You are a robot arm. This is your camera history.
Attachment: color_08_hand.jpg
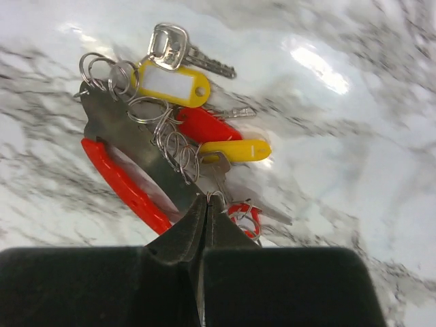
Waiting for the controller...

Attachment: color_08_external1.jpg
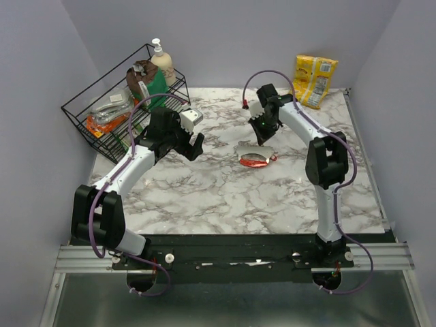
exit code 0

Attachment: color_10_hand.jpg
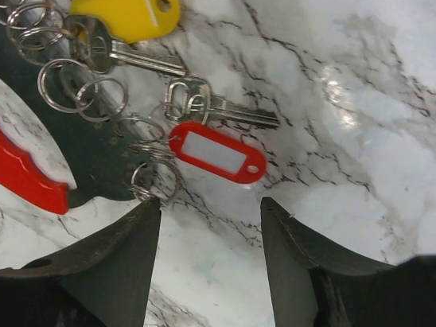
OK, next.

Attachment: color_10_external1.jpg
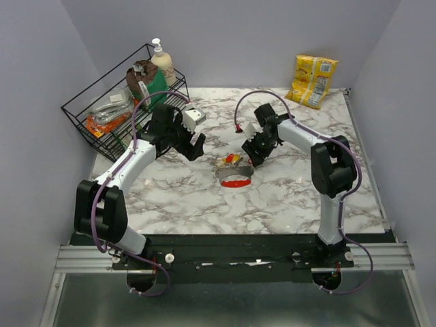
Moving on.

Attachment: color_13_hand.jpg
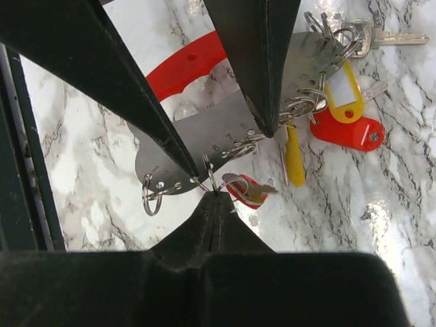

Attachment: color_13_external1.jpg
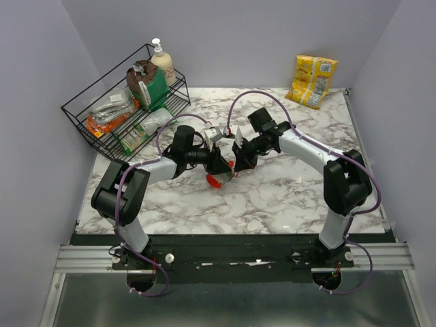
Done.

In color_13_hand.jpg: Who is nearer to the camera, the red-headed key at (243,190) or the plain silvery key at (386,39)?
the red-headed key
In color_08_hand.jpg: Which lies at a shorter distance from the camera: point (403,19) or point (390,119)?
point (403,19)
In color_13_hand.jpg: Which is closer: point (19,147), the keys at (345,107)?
the keys at (345,107)
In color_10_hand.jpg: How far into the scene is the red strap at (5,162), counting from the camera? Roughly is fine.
about 0.17 m
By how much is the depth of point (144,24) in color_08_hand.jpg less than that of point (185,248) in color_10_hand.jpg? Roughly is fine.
0.03 m
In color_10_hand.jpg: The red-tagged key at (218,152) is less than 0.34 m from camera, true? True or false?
true
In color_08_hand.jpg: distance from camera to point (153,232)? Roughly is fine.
about 0.24 m
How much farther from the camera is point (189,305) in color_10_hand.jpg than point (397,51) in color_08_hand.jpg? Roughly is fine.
0.06 m
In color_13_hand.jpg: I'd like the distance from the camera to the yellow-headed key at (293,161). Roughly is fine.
about 0.21 m
